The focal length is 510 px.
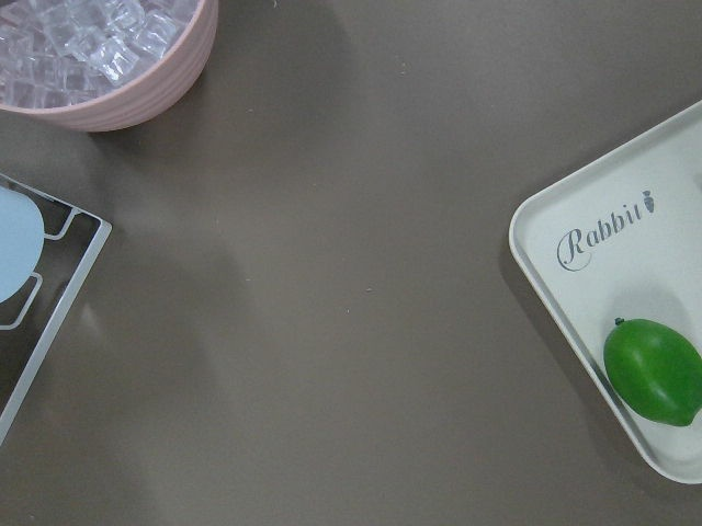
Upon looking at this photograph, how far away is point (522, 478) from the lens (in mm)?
347

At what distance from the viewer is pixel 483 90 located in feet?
1.315

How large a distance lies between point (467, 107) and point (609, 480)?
287 mm

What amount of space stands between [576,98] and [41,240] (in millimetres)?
391

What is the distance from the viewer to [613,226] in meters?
0.374

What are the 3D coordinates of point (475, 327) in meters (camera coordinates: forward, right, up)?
(0.367, 0.089, -0.044)

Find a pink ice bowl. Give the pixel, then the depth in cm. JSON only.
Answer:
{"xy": [100, 56], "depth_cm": 34.8}

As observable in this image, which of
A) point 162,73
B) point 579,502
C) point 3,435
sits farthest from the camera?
point 3,435

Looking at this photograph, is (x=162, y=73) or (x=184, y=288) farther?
(x=184, y=288)

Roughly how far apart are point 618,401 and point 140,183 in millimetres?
384

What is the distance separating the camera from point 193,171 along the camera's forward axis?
1.313ft

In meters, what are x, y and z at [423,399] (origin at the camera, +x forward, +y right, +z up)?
(0.359, 0.051, -0.094)

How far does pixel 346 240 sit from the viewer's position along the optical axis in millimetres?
384

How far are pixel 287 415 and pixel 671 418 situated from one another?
24.6 cm

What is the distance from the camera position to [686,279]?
364 millimetres

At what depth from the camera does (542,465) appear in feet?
1.140

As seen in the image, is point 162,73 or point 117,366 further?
point 117,366

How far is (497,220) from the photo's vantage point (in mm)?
381
